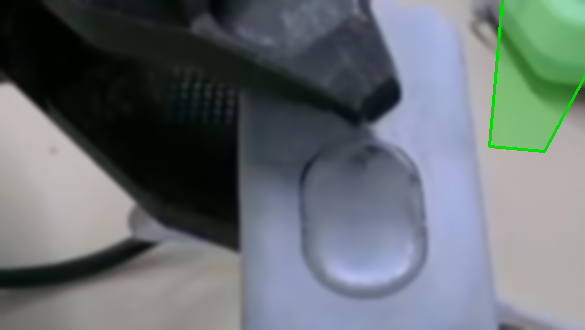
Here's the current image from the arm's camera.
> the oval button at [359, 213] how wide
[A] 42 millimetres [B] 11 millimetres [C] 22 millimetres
B
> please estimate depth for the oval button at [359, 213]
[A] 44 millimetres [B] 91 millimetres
B
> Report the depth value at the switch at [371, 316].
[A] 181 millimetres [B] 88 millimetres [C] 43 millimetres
B
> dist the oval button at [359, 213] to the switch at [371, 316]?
10 millimetres
